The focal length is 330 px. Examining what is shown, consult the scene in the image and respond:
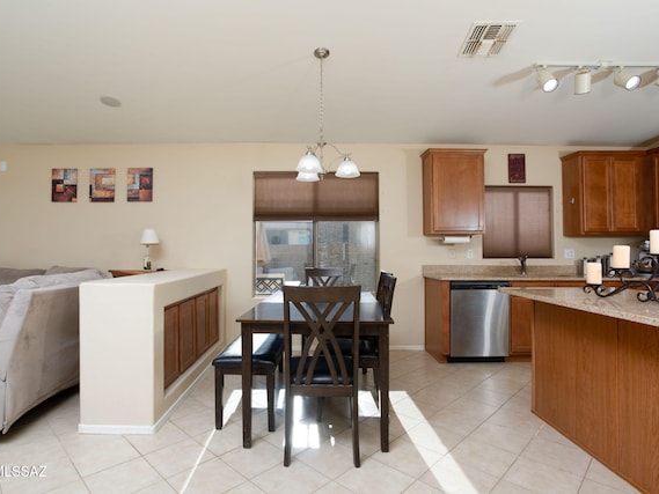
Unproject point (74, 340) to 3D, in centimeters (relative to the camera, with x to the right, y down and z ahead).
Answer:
(-202, 74, 256)

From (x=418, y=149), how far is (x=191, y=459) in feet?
12.3

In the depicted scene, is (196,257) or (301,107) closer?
(301,107)

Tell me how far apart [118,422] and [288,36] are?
2958 millimetres

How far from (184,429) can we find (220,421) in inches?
9.8

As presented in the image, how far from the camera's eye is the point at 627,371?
1.77 metres

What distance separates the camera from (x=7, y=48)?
2.55 metres

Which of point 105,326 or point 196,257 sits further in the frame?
point 196,257

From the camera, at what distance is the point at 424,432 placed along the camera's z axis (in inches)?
86.0

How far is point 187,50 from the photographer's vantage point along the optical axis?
2.60 meters

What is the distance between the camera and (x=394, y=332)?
13.3 feet

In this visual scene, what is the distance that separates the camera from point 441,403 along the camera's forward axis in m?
2.61

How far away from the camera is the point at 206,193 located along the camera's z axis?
13.0ft

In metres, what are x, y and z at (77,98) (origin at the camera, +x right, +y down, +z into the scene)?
(-2.45, -1.44, 3.12)

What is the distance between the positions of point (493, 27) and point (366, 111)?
1.28 metres

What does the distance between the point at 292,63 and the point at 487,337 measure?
3.24 m

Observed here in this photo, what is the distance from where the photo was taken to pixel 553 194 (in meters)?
4.19

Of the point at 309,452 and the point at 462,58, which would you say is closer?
the point at 309,452

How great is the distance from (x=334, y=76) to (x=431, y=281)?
238cm

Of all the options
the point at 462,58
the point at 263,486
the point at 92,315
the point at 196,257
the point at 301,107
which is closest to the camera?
the point at 263,486

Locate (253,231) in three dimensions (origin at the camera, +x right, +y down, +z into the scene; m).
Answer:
(-0.93, -0.18, 3.98)

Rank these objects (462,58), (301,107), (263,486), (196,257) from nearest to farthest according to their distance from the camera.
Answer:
(263,486)
(462,58)
(301,107)
(196,257)

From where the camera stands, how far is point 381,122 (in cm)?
361
